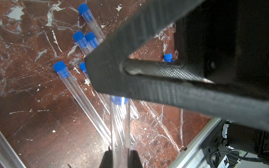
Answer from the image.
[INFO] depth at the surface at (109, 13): 21 cm
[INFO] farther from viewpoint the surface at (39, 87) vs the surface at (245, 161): the surface at (245, 161)
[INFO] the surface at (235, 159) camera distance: 36 cm
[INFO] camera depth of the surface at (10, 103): 13 cm
